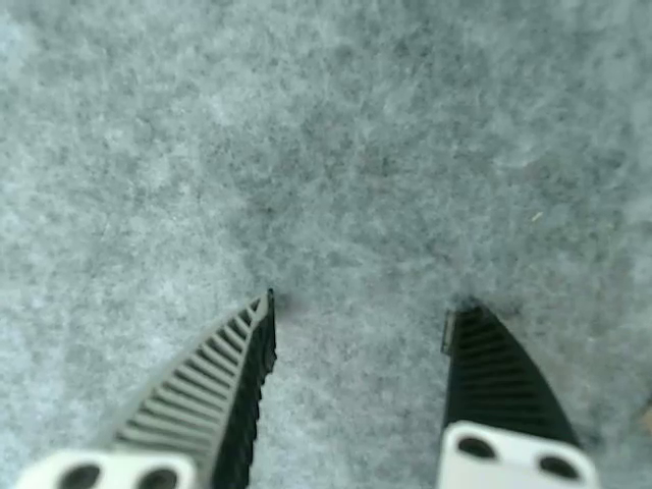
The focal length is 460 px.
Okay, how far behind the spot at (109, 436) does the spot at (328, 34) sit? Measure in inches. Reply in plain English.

1.0 inches farther.

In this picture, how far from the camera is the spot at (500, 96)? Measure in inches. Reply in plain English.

4.1 inches.

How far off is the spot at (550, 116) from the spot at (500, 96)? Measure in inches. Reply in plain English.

I'd say 0.5 inches.

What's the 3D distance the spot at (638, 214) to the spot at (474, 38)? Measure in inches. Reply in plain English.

They're about 2.3 inches apart.

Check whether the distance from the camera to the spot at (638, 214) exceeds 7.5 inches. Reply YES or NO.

NO.

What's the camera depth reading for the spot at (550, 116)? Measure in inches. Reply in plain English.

4.2 inches.

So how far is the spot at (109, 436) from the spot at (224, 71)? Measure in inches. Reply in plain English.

About 2.9 inches.

